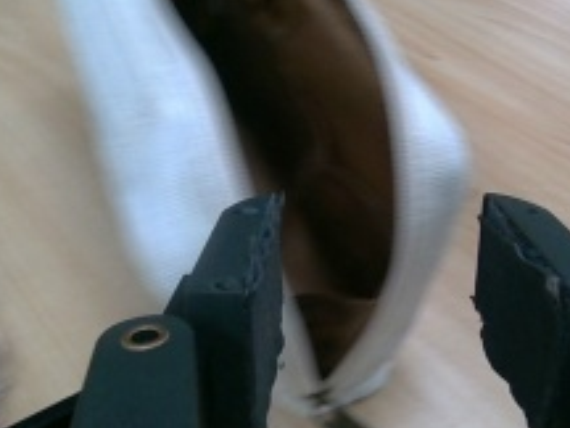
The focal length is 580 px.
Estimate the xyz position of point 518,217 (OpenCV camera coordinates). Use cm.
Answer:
(3.6, 0.1, 8.7)

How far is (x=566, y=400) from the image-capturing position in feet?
0.236

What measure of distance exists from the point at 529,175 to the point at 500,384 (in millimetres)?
99

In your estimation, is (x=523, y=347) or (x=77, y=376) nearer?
(x=523, y=347)

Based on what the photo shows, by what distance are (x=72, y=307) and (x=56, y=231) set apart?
41mm

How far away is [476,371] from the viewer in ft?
0.648

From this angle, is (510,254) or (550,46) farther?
(550,46)

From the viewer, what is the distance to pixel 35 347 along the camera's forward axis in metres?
0.223

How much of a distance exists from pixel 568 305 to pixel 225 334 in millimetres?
43

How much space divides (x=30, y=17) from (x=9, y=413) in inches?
9.79

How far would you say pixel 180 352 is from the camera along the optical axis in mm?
66

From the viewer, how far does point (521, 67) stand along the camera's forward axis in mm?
290

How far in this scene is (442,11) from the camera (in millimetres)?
325

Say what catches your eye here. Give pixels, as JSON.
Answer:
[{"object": "pouch", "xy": [304, 88]}]

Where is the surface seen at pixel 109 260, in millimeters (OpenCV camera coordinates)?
(-72, 19, 243)

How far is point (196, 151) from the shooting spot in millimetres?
120

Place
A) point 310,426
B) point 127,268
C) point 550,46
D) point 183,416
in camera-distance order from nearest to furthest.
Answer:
1. point 183,416
2. point 310,426
3. point 127,268
4. point 550,46

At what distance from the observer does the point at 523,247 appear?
0.263 feet
